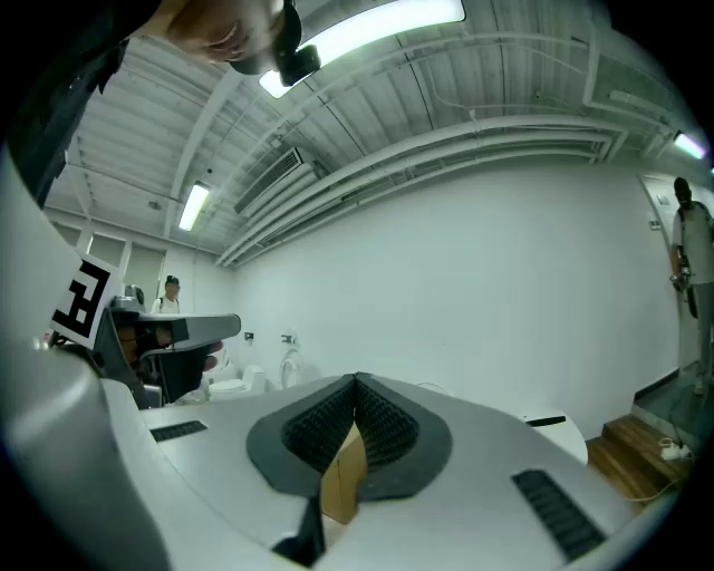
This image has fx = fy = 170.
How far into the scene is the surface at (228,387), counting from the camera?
That's 158.5 centimeters.
